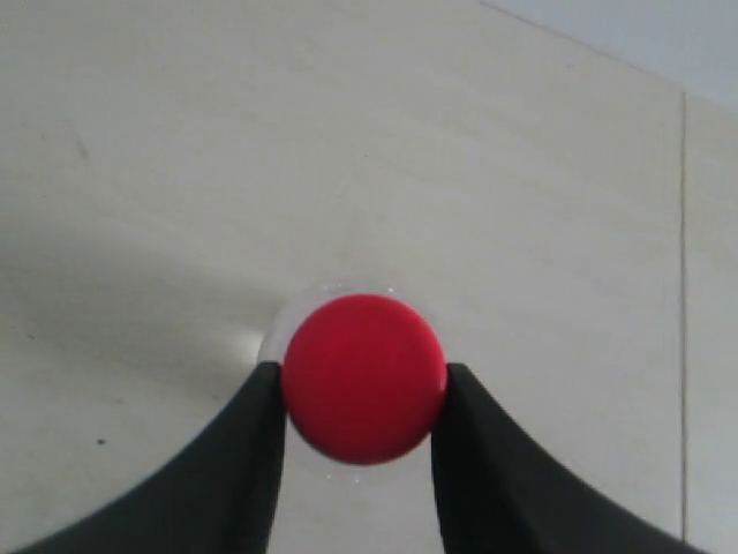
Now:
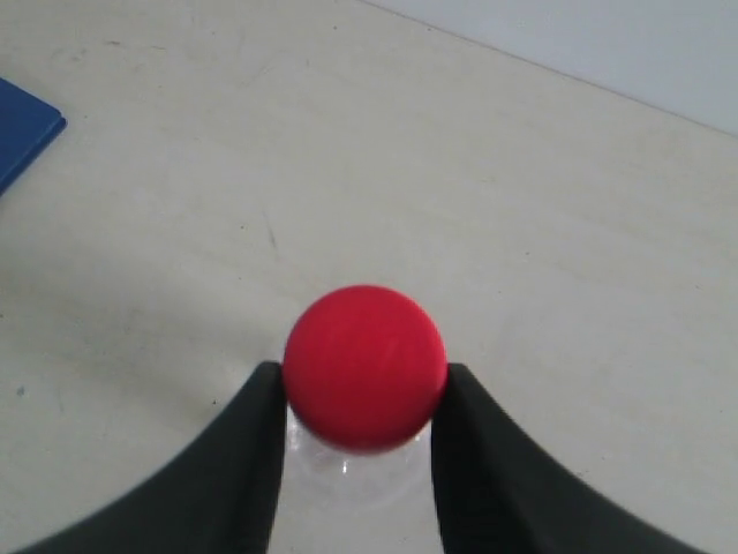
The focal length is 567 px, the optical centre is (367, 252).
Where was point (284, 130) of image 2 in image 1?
[92, 26]
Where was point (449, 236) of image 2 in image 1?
[290, 142]
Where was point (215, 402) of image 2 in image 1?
[32, 335]
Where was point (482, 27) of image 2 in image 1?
out of view
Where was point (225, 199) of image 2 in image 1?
[24, 107]
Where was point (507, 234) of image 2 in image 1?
[351, 139]
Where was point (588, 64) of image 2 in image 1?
out of view
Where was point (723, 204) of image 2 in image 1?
[553, 103]
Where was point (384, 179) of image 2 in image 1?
[216, 82]
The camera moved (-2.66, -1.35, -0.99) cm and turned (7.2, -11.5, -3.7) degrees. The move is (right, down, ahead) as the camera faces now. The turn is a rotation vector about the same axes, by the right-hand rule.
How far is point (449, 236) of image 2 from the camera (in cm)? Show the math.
Same point in image 1: (290, 142)
Lens distortion: small
With the camera's turn undone = (290, 142) rotated by (-7.2, 11.5, 3.7) degrees = (410, 214)
Shift in x = 410 - 449 = -39 px
Pixels from centre = 410 - 367 = 43 px
Depth = (focal length × move right - pixels from centre × move ahead) / shift = (567 × (-2.66) - 43 × (-0.99)) / (-39) = (-1508.22 - (-42.57)) / (-39) = -1465.65 / (-39) = 37.6 cm
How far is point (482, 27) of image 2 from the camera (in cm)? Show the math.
Same point in image 1: out of view, so can't triangulate
Depth ≈ 43.2 cm
